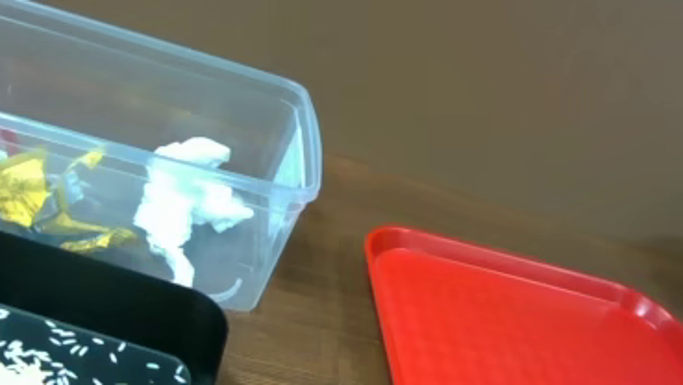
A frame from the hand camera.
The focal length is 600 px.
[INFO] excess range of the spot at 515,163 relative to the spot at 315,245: 18 cm
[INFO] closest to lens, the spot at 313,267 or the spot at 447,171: the spot at 313,267
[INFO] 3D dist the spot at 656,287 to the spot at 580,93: 22 cm
